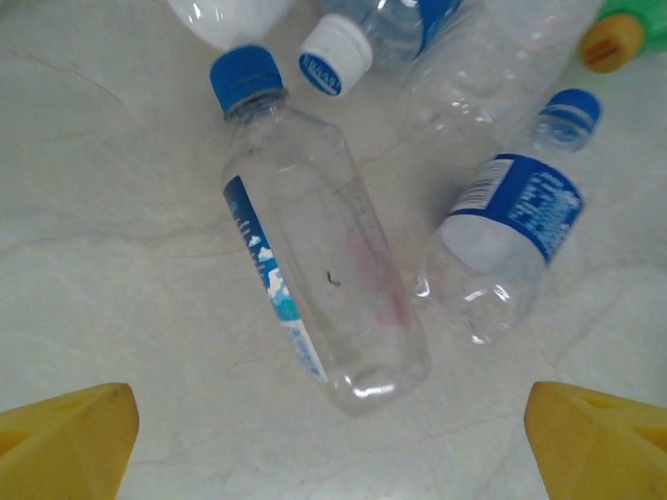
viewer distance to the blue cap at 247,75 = 6.8 in
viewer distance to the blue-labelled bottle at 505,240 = 7.4 in
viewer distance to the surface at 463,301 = 7.5 in
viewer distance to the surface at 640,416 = 2.8 in
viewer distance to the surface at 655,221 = 11.4 in
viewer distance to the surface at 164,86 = 8.0 in
